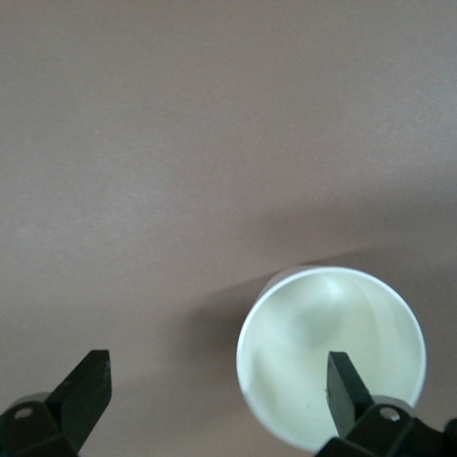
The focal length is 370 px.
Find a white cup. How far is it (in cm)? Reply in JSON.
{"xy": [311, 311], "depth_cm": 23.1}
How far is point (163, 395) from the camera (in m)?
0.240
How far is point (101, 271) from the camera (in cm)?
23.8
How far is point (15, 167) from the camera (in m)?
0.236
